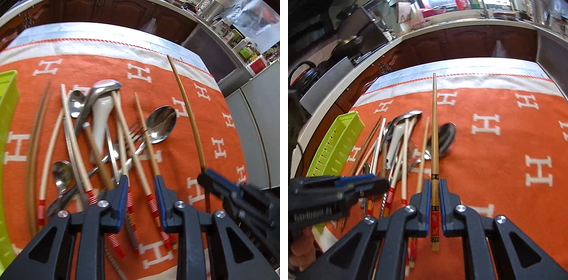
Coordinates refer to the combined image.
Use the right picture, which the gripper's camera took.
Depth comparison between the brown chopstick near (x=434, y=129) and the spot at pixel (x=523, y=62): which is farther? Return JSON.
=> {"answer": "spot at pixel (x=523, y=62)"}
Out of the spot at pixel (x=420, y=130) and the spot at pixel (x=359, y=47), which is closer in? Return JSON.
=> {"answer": "spot at pixel (x=420, y=130)"}
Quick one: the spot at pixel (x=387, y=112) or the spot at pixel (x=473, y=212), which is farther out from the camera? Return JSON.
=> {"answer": "spot at pixel (x=387, y=112)"}
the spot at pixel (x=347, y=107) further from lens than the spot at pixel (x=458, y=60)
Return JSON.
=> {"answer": true}
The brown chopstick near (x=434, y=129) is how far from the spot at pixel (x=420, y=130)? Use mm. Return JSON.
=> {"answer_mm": 94}
